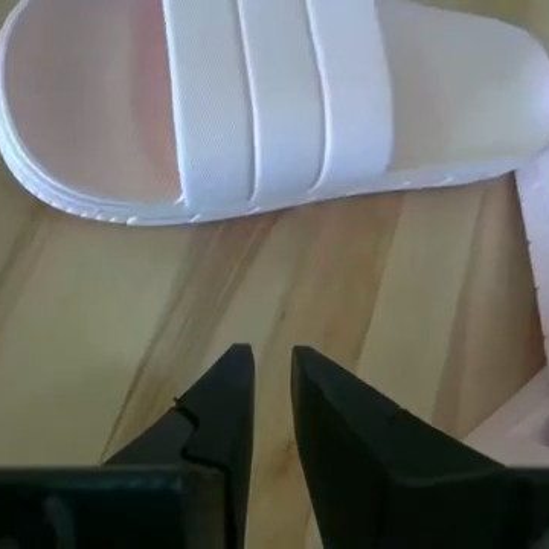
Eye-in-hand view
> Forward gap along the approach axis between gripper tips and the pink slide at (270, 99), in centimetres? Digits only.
7.1
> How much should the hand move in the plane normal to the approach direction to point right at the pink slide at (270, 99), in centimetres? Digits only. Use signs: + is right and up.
0.3, 5.6
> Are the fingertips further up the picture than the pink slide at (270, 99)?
no
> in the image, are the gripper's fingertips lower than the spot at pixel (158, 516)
no
